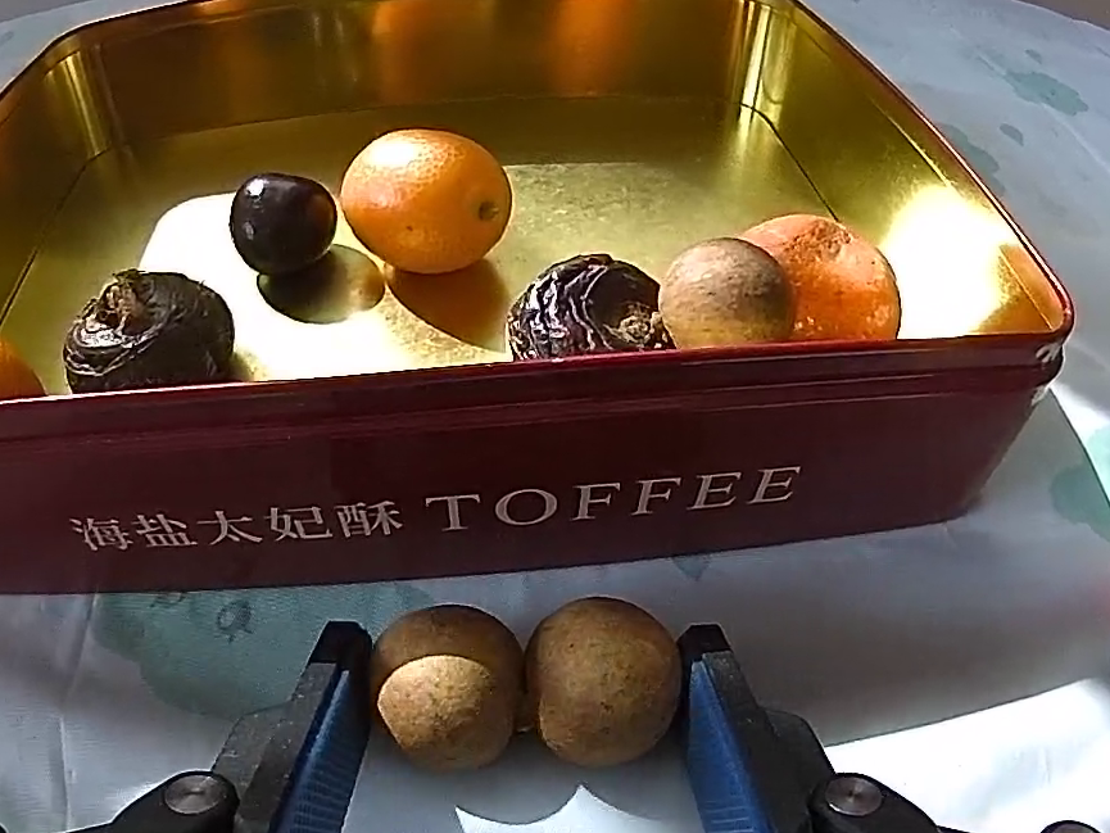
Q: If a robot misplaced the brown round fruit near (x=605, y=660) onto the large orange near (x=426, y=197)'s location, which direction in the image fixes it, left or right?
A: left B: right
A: B: right
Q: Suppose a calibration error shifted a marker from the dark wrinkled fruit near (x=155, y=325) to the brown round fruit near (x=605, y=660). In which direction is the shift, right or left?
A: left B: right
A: B: right
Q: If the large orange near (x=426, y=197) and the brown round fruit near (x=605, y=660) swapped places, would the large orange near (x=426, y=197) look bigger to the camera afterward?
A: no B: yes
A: B: yes
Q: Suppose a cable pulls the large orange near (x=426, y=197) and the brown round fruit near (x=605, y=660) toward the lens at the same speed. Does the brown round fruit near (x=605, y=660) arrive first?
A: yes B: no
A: A: yes
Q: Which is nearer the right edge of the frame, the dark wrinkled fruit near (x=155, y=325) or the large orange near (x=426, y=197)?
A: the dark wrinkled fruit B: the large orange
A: B: the large orange
